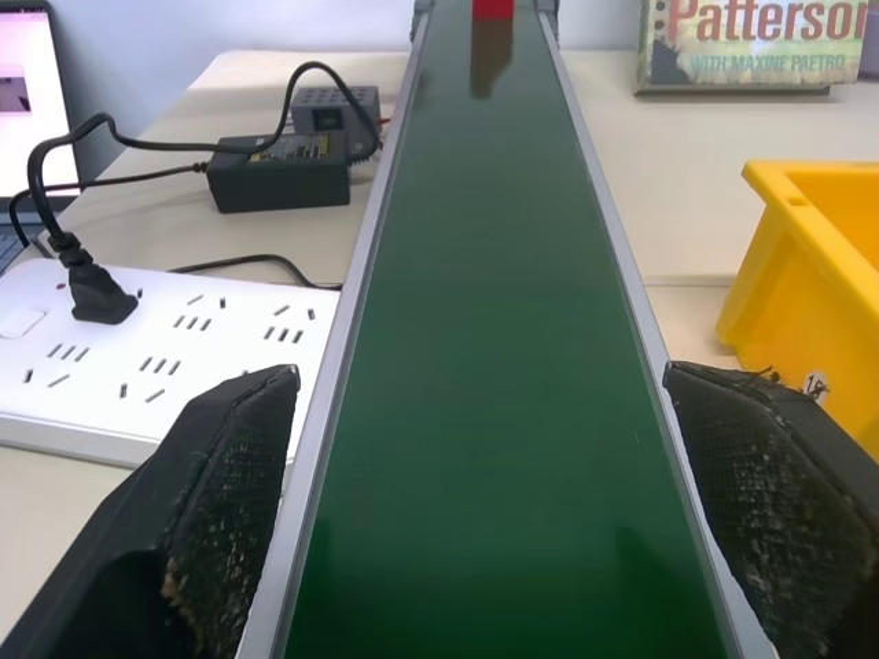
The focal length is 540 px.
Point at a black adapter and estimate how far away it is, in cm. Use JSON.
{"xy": [304, 172], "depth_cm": 34.1}
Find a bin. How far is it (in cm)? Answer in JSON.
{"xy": [801, 309], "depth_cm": 18.8}
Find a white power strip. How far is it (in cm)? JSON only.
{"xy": [92, 391], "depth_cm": 20.8}
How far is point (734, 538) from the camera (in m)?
0.08
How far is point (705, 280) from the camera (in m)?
0.28
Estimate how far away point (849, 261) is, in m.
0.16
